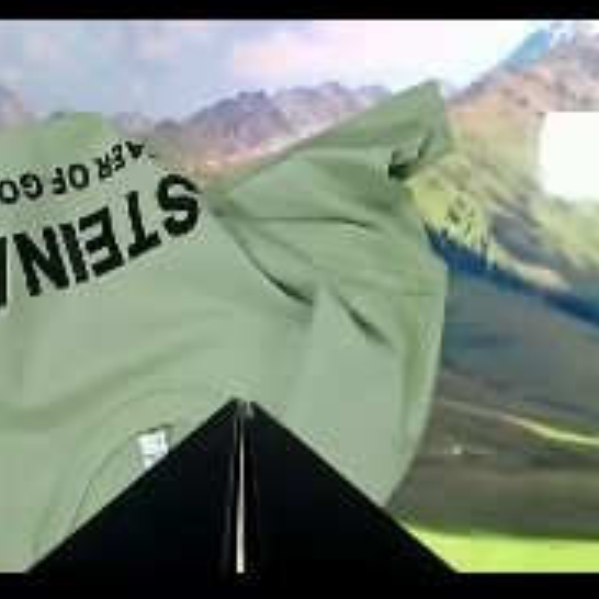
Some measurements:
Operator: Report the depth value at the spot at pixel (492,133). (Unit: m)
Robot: roughly 0.463 m
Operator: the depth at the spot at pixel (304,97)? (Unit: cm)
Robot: roughly 51.6 cm
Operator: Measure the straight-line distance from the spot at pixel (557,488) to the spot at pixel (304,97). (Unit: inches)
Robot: roughly 11.5 in
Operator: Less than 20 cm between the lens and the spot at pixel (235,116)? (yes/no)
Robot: no
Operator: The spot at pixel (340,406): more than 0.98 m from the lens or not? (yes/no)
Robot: no
